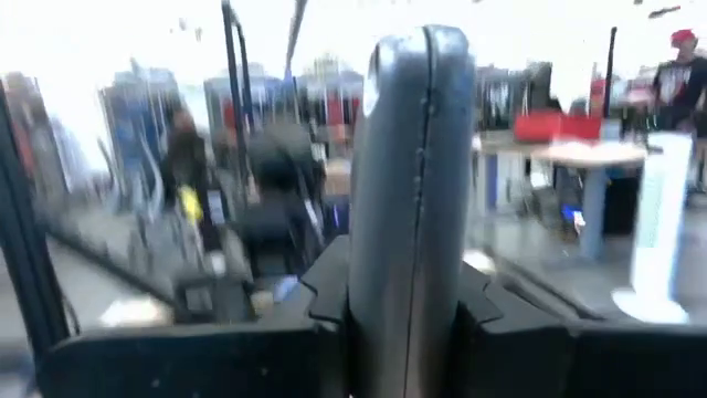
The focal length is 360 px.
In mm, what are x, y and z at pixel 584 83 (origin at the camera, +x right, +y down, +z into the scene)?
(2284, -1104, 3483)

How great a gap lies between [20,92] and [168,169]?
213.0 cm

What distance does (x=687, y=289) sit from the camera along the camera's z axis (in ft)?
6.611

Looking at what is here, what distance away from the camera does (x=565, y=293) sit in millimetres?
2043

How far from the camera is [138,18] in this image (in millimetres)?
3425

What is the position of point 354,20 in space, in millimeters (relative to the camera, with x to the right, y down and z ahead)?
(26, -1731, 3523)

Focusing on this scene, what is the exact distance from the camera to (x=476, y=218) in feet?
11.374

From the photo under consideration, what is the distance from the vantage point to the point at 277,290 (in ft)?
1.076

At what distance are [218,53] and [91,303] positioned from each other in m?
2.458

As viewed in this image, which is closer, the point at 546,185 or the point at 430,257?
the point at 430,257

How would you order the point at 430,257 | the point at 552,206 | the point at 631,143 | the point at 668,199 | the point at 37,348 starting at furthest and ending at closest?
the point at 552,206 > the point at 631,143 > the point at 668,199 > the point at 37,348 > the point at 430,257

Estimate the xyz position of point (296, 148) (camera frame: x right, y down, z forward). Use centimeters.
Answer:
(-5.3, -4.6, 34.7)

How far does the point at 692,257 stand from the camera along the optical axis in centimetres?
239.6

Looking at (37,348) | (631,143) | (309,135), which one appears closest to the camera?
(309,135)

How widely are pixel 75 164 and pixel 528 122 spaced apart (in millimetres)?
4312

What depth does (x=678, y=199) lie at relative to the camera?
1.695 meters

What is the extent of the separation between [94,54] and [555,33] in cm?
445.8

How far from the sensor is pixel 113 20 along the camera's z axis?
340.8 cm

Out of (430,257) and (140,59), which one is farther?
(140,59)

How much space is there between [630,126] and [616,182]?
0.966 m

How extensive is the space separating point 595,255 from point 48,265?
292.6 centimetres

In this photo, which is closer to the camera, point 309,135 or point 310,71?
point 309,135

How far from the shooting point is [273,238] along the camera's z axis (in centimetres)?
31.4
